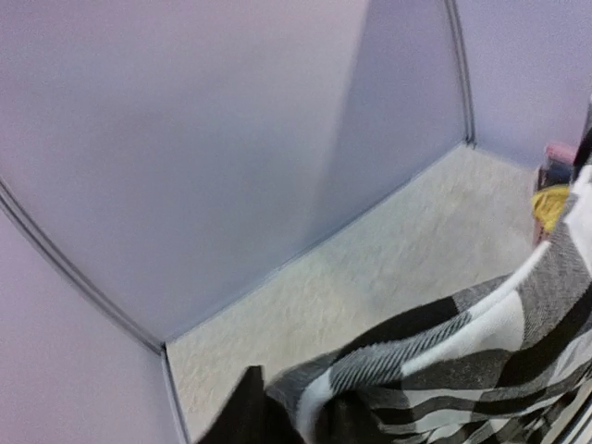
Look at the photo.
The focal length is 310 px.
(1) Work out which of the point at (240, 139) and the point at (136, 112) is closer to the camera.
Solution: The point at (136, 112)
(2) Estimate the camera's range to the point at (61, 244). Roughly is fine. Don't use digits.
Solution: Fifty-five centimetres
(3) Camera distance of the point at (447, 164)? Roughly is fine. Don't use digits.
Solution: Eighty-eight centimetres
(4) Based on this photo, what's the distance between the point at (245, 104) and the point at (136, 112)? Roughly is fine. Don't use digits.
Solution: Twenty-two centimetres
